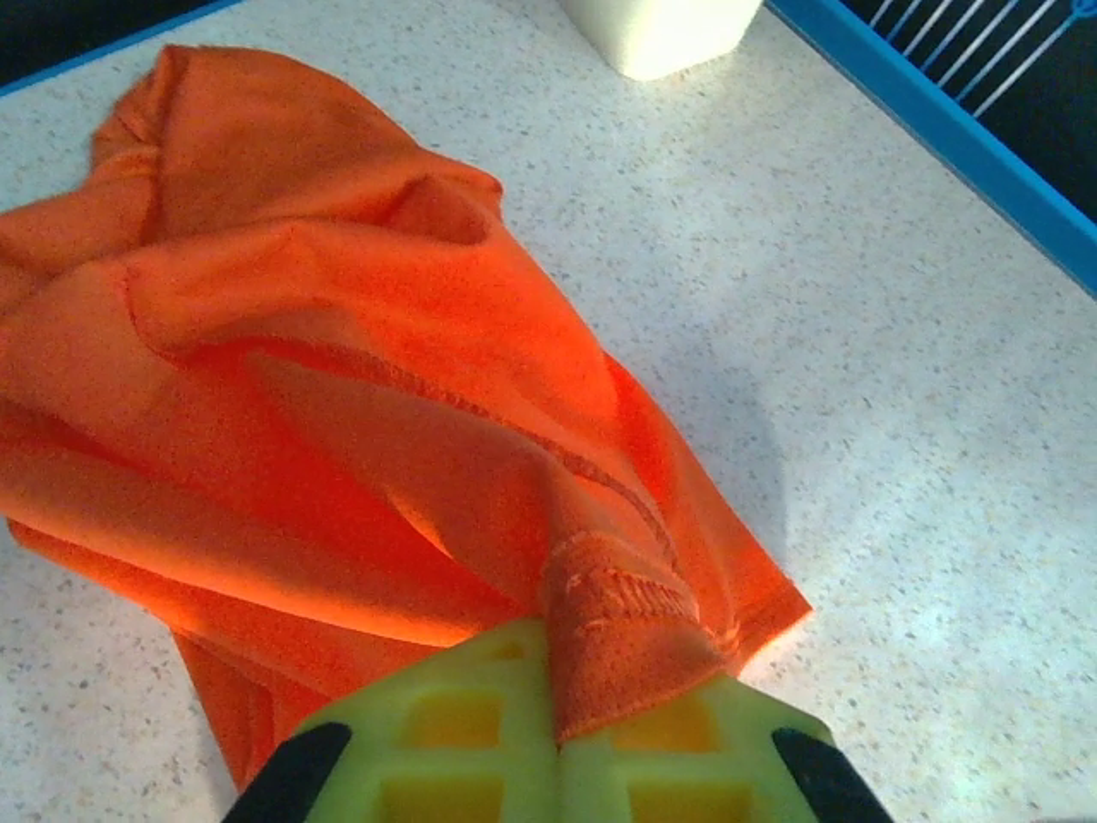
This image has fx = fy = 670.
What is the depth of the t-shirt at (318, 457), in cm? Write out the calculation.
True span ≈ 23.2 cm
Edges: (128, 597), (555, 284)
Span in the image = sqrt((555 - 128)^2 + (597 - 284)^2) = 529 px
Depth = focal length * true span / span in the image = 670 * 23.2 / 529 = 29.4 cm
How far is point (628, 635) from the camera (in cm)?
7.6
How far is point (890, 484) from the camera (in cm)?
37.8
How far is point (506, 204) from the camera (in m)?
0.402
